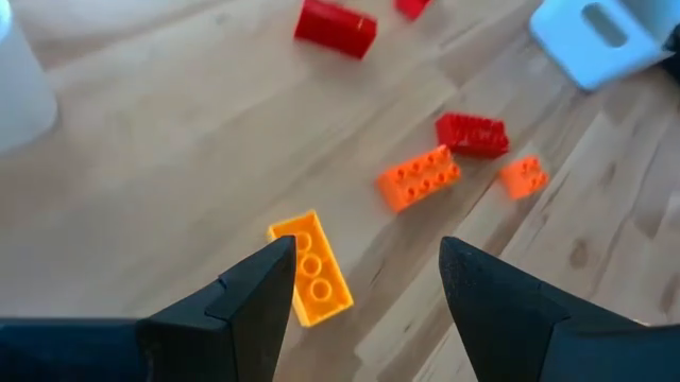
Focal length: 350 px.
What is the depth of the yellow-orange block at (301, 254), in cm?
22.0
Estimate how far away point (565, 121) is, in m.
0.387
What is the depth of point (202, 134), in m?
0.238
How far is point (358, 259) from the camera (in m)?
0.249
